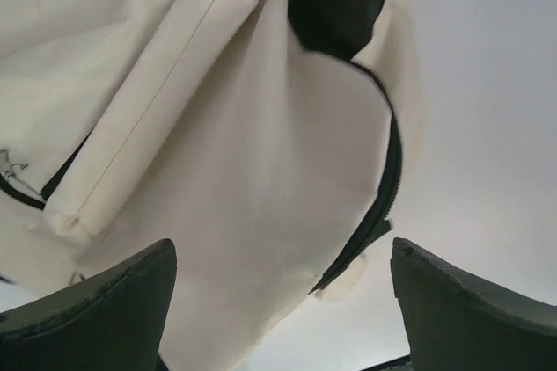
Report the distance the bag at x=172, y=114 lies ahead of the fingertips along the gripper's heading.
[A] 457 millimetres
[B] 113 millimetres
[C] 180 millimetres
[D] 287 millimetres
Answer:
B
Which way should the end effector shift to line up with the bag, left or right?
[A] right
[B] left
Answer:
B
